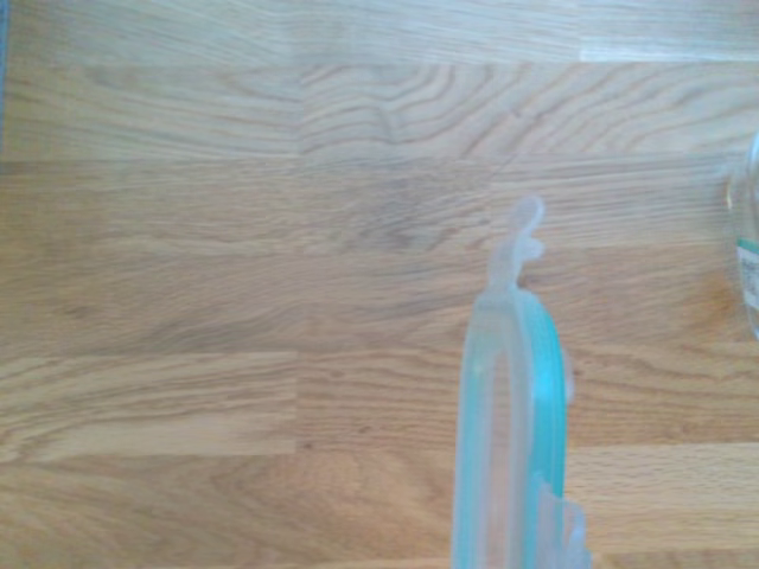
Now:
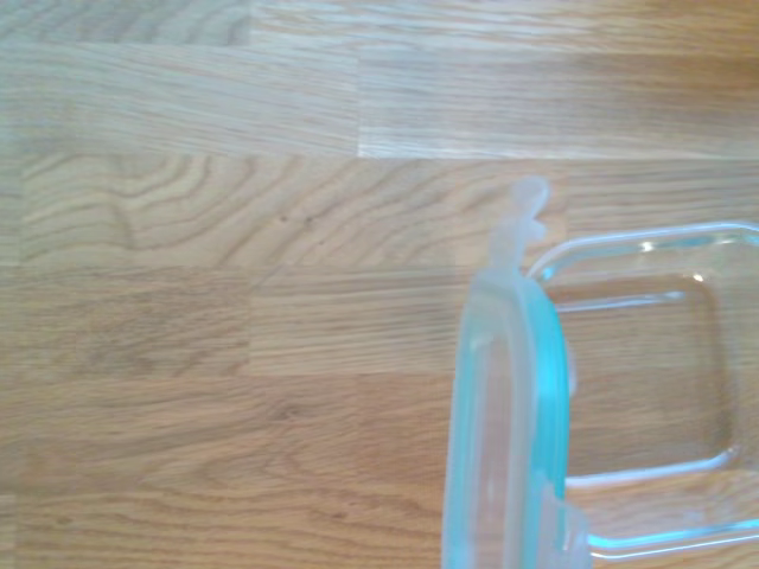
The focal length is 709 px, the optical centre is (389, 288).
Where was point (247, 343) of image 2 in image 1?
[488, 221]
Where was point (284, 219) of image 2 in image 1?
[517, 116]
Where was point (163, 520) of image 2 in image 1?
[422, 373]
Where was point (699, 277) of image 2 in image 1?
out of view
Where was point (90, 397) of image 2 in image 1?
[359, 267]
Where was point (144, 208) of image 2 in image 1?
[400, 108]
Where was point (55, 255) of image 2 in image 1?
[328, 148]
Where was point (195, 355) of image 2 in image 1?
[445, 231]
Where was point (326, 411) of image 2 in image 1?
[560, 281]
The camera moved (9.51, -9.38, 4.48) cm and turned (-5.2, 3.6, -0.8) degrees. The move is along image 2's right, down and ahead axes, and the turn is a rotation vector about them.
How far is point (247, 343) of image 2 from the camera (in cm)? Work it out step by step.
Match in image 1: (488, 221)
Lens distortion: small
Without the rotation = (488, 221) rotated by (5.2, -3.6, 0.8) degrees = (445, 157)
Disparity in x = 445 - 247 = 198 px
Pixels from centre = 445 - 389 = 56 px
Depth = (focal length × move right - pixels from centre × move ahead) / disparity = (709 × 9.51 - 56 × 4.48) / 198 = (6742.59 - 250.88) / 198 = 6491.71 / 198 = 32.8 cm
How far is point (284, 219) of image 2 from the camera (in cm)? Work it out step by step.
Match in image 1: (517, 116)
Lens distortion: small
Without the rotation = (517, 116) rotated by (5.2, -3.6, 0.8) degrees = (477, 50)
Disparity in x = 477 - 284 = 193 px
Pixels from centre = 477 - 389 = 88 px
Depth = (focal length × move right - pixels from centre × move ahead) / disparity = (709 × 9.51 - 88 × 4.48) / 193 = (6742.59 - 394.24) / 193 = 6348.35 / 193 = 32.9 cm
